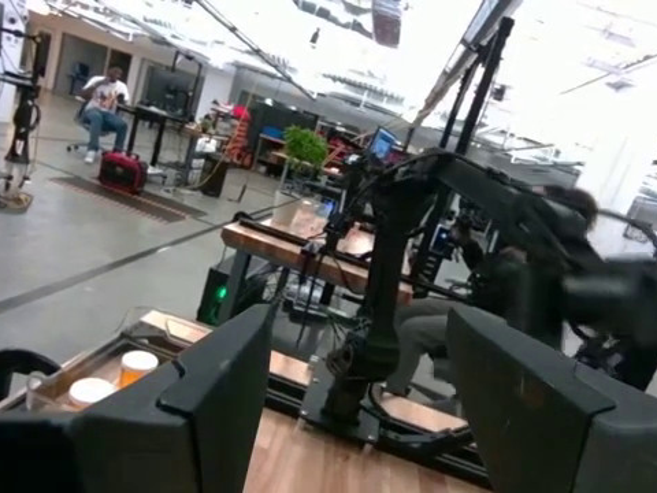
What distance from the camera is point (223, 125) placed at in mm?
5316

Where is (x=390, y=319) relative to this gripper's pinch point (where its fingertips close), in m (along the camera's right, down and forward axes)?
(0.081, 0.088, 0.543)

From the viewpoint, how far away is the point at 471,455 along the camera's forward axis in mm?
700

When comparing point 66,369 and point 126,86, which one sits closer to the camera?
point 66,369

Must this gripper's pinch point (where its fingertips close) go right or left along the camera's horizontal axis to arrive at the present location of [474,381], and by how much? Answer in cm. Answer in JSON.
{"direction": "right", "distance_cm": 2.0}

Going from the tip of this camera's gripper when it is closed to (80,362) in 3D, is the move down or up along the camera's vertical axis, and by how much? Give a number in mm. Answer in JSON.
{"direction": "down", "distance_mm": 141}

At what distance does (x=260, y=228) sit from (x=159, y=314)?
1.09 meters

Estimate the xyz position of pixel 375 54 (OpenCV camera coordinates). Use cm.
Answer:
(51.0, -208.6, 481.2)

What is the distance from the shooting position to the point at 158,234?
410.3cm

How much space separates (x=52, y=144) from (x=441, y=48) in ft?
15.57

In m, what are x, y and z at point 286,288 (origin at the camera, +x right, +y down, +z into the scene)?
(-0.275, 0.274, 2.912)

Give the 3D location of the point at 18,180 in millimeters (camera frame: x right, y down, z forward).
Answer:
(-2701, -578, 3818)

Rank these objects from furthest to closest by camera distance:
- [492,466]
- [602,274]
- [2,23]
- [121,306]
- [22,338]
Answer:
[2,23] → [121,306] → [22,338] → [602,274] → [492,466]

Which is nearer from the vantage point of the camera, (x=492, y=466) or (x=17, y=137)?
(x=492, y=466)

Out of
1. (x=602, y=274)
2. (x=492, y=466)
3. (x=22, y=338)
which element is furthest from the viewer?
(x=22, y=338)

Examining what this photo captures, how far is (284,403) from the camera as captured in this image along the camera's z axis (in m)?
0.69

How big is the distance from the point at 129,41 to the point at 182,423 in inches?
243.46

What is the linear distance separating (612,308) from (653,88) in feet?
16.19

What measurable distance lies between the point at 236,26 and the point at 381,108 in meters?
1.90

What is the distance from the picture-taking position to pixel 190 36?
514.6cm

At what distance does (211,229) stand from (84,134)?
2292 millimetres

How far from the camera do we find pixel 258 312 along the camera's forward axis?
0.323ft

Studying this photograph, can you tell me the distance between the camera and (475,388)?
9.1cm

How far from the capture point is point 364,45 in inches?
189.59

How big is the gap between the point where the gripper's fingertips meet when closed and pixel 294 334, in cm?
265.3

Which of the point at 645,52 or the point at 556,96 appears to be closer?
the point at 645,52

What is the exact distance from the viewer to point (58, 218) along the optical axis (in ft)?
12.18
